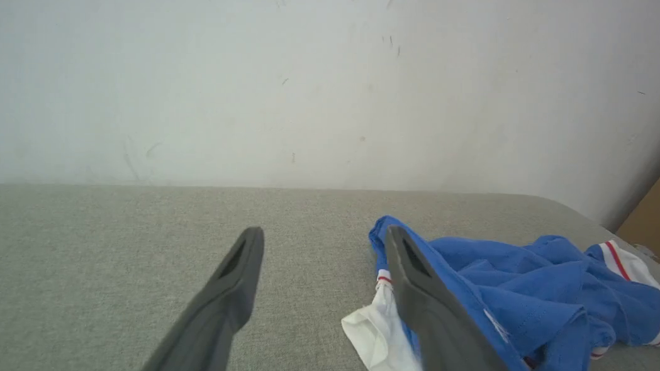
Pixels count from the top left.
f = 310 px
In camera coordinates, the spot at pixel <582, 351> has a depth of 19.1 centimeters.
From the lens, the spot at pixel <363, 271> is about 29.2 centimeters away.
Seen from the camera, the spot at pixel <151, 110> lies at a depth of 47.4 centimeters.
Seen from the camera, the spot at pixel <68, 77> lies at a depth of 42.7 centimeters.
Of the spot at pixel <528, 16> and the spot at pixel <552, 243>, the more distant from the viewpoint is the spot at pixel <528, 16>.
